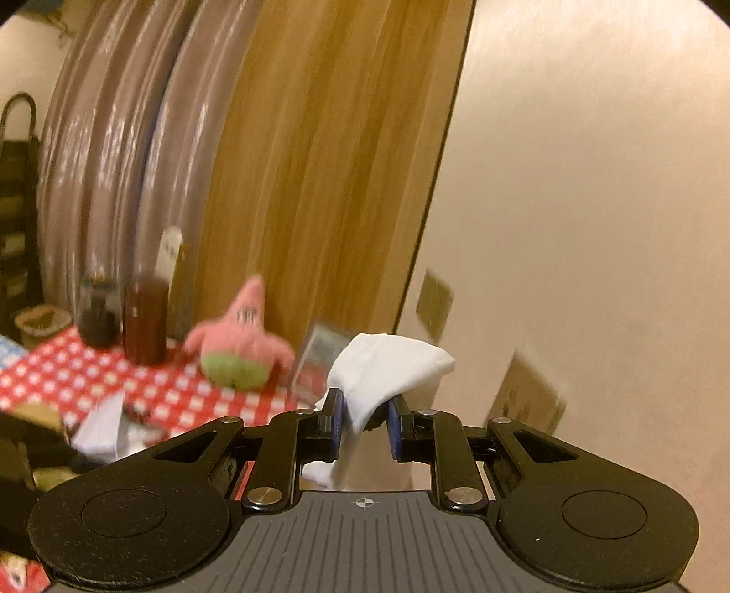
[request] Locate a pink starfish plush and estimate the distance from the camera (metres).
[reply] (x=240, y=340), 0.65 m
